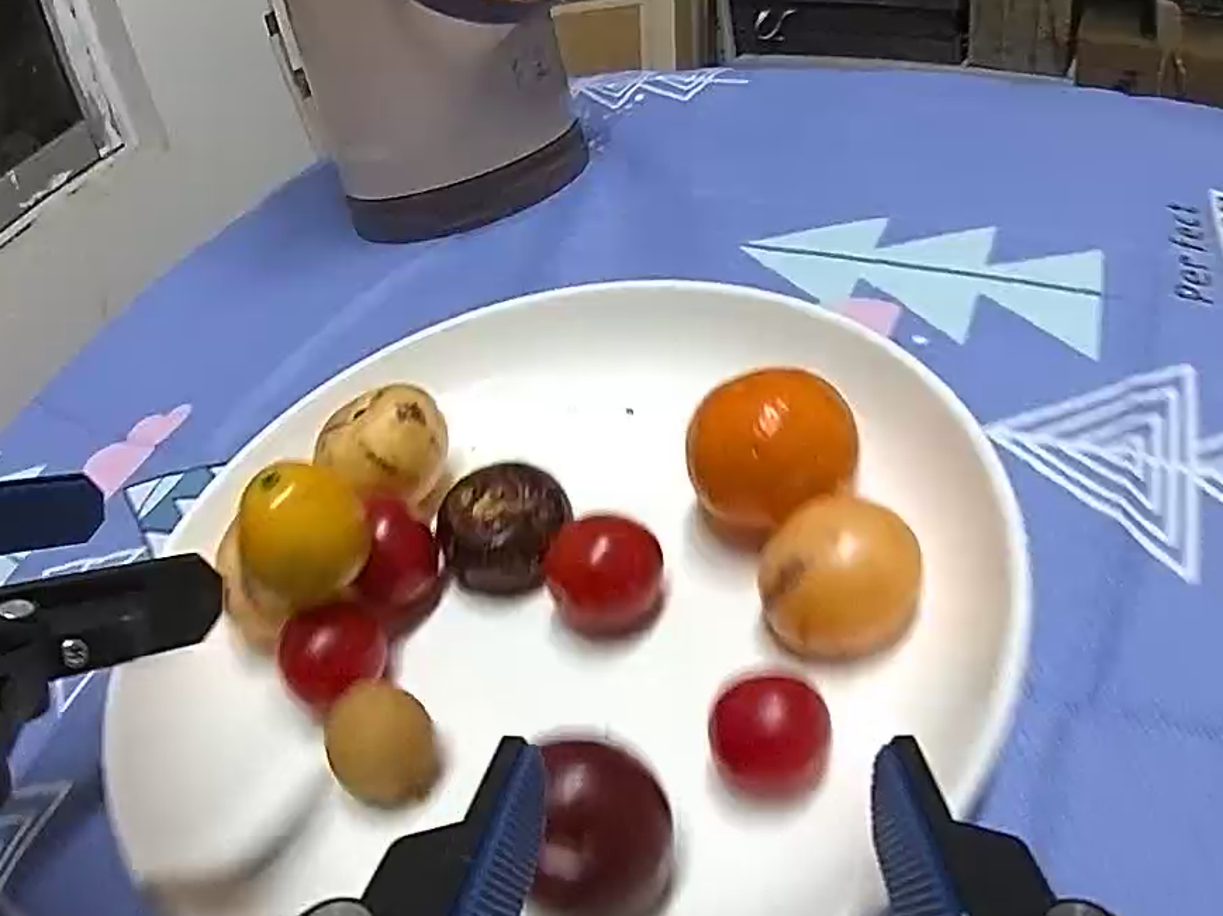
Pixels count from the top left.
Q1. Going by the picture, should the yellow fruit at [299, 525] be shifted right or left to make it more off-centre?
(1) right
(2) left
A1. 2

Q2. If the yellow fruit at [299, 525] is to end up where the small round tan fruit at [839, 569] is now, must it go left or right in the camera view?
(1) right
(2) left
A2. 1

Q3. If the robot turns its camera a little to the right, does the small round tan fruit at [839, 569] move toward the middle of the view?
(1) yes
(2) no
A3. 1

